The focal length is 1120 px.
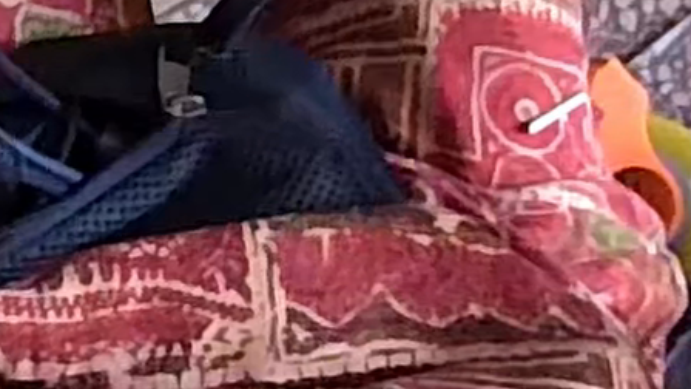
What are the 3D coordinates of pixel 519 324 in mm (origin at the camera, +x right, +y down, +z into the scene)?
(54, 41, 366)

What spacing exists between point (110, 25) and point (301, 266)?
0.720 ft

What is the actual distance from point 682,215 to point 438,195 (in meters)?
0.53

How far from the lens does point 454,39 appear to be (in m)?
0.47

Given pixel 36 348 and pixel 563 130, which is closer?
pixel 36 348

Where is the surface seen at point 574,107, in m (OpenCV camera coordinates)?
(0.098, -0.038, 0.495)

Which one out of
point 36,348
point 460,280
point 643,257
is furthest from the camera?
point 643,257

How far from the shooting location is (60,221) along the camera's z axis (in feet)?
1.12

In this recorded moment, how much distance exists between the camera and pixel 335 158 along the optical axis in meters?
0.38

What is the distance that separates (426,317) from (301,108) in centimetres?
8.3

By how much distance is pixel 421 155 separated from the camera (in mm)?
477

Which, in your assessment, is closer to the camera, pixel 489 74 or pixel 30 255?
pixel 30 255

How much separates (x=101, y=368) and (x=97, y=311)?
18mm

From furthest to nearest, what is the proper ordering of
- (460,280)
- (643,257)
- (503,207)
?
(643,257)
(503,207)
(460,280)

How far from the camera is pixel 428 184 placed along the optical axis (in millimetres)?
445

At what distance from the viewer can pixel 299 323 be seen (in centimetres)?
34.8

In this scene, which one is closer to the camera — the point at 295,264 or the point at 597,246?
the point at 295,264

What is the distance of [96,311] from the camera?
1.100ft

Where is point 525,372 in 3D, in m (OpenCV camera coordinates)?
(0.053, 0.053, 0.344)

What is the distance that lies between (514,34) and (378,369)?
183mm

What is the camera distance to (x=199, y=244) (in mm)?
346

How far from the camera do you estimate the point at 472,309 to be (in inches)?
14.51

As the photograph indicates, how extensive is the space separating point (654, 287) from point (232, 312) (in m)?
0.23
